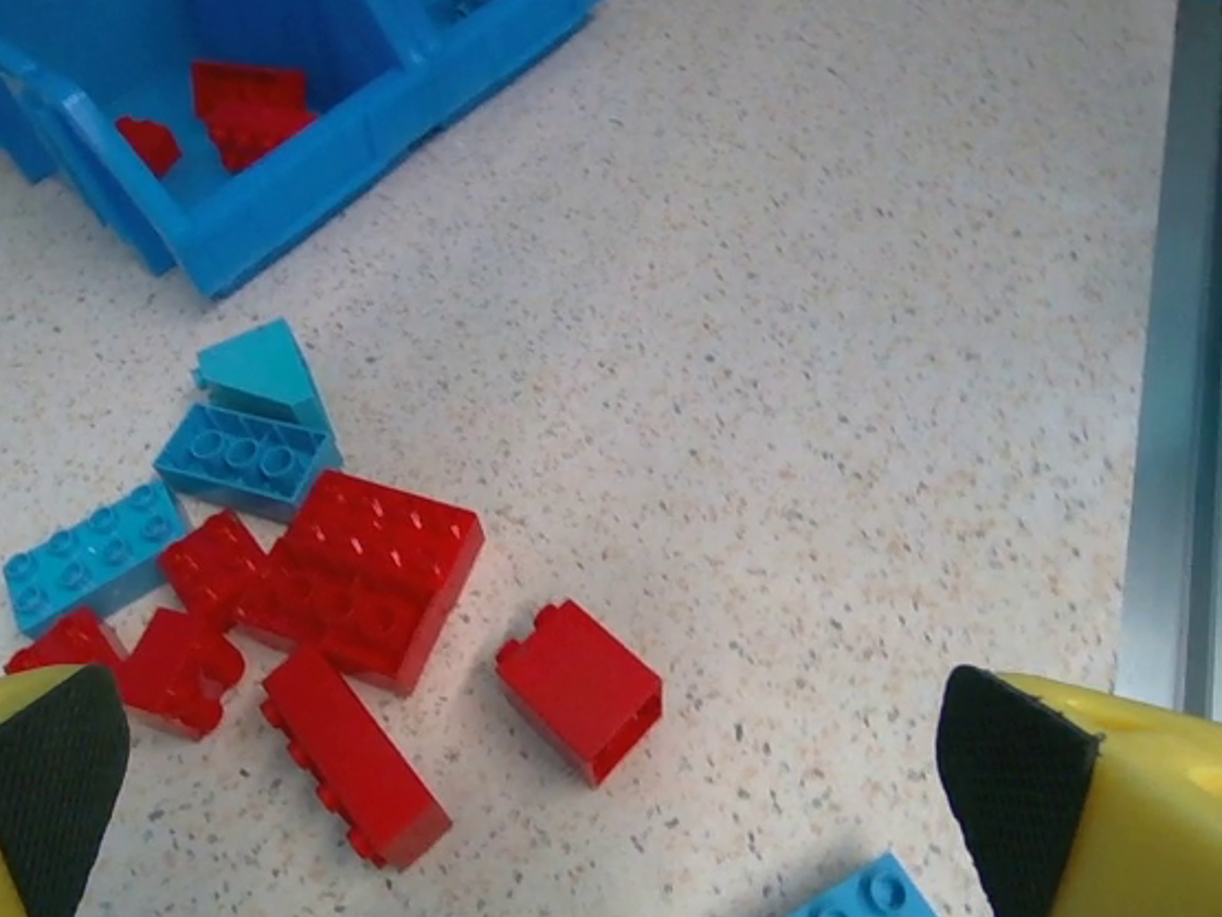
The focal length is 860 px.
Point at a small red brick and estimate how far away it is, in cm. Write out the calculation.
Position in the image: (579, 691)
Opposite edges: (528, 633), (637, 742)
Size in pixels = √((637 - 528)² + (742 - 633)²) = 154 px
Real size ≈ 4.6 cm
Distance from the camera = focal length × real size / size in pixels = 860 × 4.6 / 154 = 25.7 cm
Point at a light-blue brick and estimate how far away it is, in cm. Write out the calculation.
Position in the image: (91, 555)
Opposite edges: (76, 525), (120, 604)
Size in pixels = √((120 - 76)² + (604 - 525)²) = 90 px
Real size ≈ 3.4 cm
Distance from the camera = focal length × real size / size in pixels = 860 × 3.4 / 90 = 32.5 cm
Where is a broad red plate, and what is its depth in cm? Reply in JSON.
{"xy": [368, 568], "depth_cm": 28.9}
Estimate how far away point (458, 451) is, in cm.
33.9
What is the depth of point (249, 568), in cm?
29.9
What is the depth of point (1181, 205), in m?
0.37
